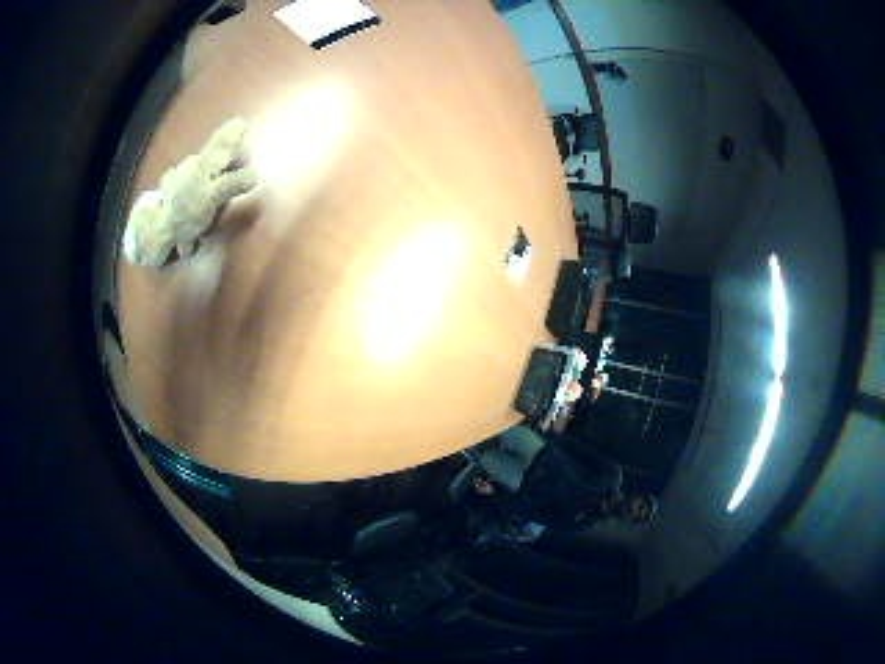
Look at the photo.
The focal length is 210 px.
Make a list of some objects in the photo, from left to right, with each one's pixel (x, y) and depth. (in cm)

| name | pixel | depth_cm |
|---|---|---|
| black office chair | [546, 366] | 88.8 |
| black office chair | [576, 283] | 101.5 |

